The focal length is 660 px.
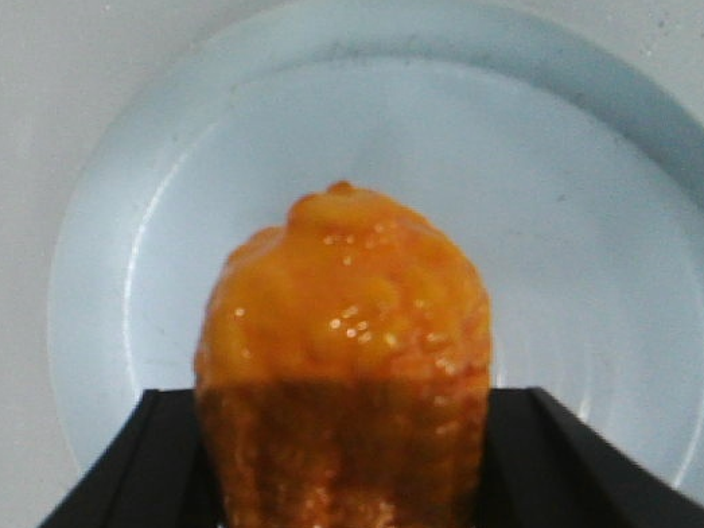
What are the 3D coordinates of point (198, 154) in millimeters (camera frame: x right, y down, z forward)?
(-40, -29, 172)

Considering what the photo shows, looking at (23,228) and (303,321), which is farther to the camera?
(23,228)

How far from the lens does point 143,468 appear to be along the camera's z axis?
9.1cm

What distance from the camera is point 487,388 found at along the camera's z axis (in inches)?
4.08

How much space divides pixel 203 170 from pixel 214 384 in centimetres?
9.5

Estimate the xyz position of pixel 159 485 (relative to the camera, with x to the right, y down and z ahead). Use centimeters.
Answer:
(-2.5, 2.9, 8.7)

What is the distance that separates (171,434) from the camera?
9.8 cm

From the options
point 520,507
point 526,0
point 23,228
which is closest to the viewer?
point 520,507

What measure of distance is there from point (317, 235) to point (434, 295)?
0.060 feet

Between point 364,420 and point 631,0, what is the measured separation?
0.376ft

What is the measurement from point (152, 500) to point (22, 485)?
0.16m

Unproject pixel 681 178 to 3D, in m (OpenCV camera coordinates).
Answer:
(0.074, -0.019, 0.153)

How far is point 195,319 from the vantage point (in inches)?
7.32

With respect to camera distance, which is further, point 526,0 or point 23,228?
point 23,228

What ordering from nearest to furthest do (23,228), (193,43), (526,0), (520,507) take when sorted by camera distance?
(520,507), (526,0), (193,43), (23,228)

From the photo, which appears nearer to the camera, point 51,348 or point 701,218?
point 701,218

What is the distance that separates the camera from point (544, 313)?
167 millimetres

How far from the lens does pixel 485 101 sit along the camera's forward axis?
0.16 meters

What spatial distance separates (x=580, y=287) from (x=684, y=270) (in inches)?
0.90

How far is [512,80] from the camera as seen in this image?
0.16m

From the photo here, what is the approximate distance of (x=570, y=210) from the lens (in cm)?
16.1

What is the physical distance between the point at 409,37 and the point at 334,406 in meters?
0.10

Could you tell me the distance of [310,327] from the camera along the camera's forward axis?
86mm
